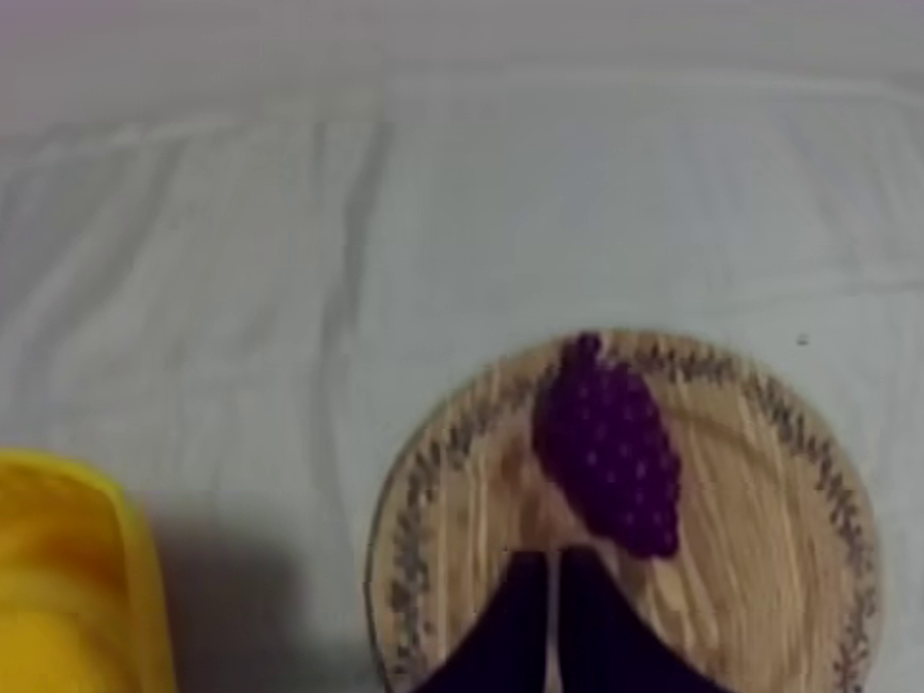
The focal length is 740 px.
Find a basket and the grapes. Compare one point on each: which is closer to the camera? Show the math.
Basket: pixel (2, 586), depth ≈ 37.2 cm
Grapes: pixel (609, 450), depth ≈ 45.5 cm
Comparison: 37.2 < 45.5
Closer to the camera: basket
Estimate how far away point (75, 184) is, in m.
0.507
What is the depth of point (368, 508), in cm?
45.4
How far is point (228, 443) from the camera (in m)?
0.451
